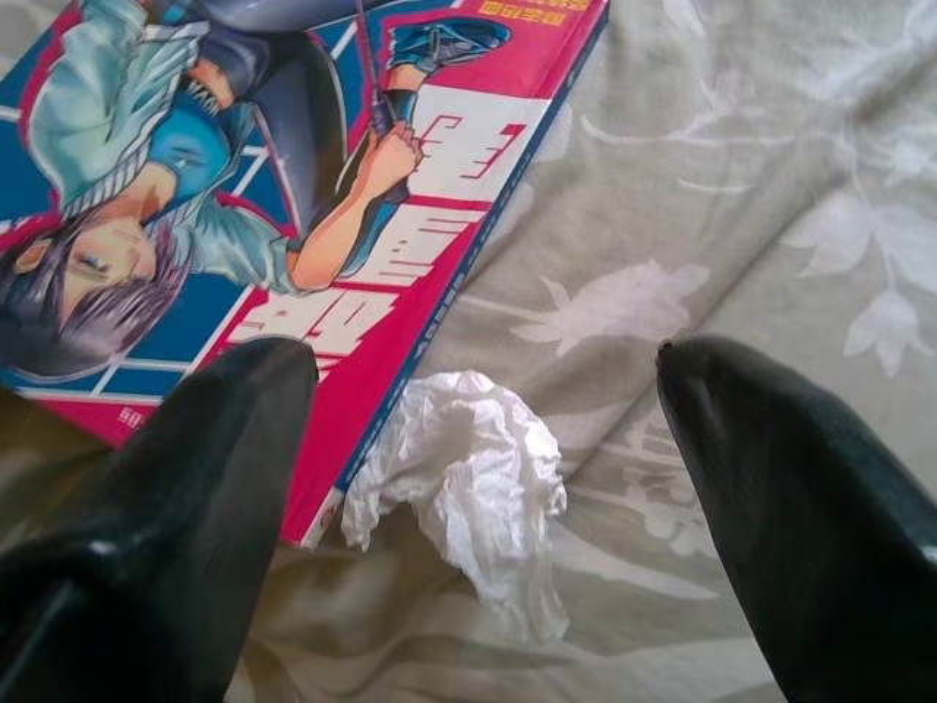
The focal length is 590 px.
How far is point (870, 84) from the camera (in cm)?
22.1
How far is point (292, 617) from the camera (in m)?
0.168
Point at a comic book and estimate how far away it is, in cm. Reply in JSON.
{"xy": [280, 220], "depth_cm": 17.2}
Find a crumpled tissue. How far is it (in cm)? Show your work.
Position in the image: (464, 491)
Opposite edges: (453, 566), (534, 414)
Apparent size = sqrt((534 - 453)^2 + (566 - 414)^2) = 172 px
Actual size ≈ 4.9 cm
Distance from the camera = focal length * actual size / apparent size = 590 * 4.9 / 172 = 16.8 cm
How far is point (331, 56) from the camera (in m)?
0.188
